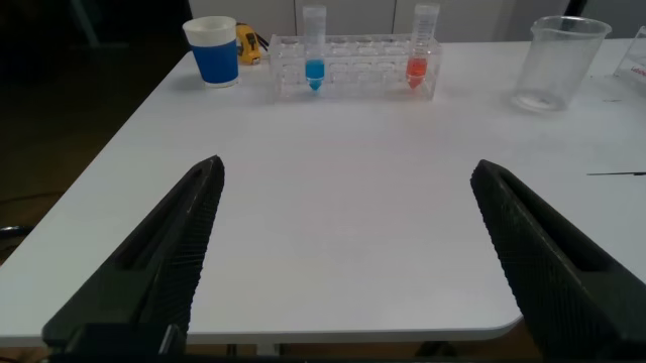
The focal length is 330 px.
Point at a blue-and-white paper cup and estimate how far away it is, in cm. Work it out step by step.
Position in the image: (209, 30)
Opposite edges: (193, 52), (236, 50)
Size in pixels = sqrt((236 - 193)^2 + (52 - 50)^2) = 43 px
Actual size ≈ 6.4 cm
Depth = focal length * actual size / size in pixels = 330 * 6.4 / 43 = 49.1 cm
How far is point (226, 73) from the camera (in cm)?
51.2
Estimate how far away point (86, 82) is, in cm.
237.7
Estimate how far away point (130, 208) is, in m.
0.322
